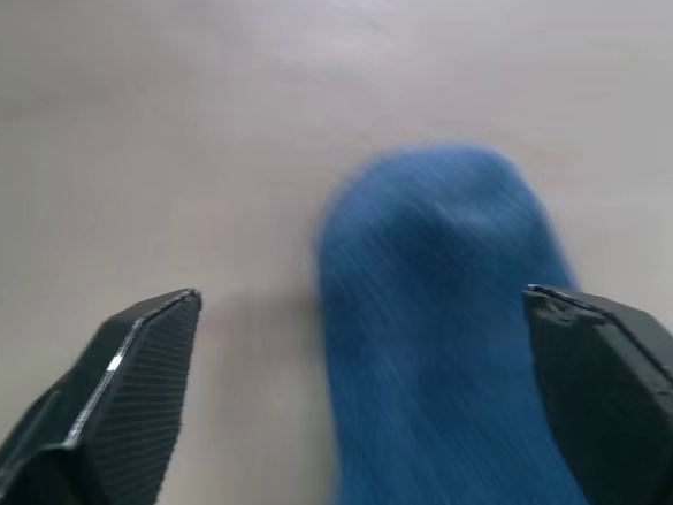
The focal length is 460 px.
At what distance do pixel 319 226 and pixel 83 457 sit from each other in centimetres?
9.5

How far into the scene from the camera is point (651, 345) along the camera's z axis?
0.223 ft

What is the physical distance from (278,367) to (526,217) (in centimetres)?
8.3

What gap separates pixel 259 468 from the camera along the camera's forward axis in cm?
10.7

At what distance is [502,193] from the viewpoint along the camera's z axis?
5.35 inches

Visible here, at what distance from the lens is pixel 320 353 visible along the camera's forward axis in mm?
123

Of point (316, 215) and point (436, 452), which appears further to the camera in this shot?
point (316, 215)

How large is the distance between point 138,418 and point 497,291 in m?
0.10

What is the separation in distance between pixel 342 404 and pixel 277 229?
55 mm

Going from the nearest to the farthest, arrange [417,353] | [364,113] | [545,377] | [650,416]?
[650,416] < [545,377] < [417,353] < [364,113]

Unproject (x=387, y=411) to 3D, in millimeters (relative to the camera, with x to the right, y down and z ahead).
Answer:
(12, 39, 113)

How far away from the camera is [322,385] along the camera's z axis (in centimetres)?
11.9

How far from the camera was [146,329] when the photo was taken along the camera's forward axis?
0.237ft

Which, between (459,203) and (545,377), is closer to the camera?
(545,377)

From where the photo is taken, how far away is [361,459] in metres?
0.11

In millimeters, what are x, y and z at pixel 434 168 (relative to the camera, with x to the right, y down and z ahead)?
(29, -25, 138)

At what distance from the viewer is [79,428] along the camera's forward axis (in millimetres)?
56

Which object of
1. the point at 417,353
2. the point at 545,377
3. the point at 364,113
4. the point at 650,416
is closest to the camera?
the point at 650,416

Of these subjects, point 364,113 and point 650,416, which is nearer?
point 650,416

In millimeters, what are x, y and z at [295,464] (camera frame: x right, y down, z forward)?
(-10, 52, 109)

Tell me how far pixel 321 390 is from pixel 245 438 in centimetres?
2.3

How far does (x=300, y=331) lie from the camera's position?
0.12m
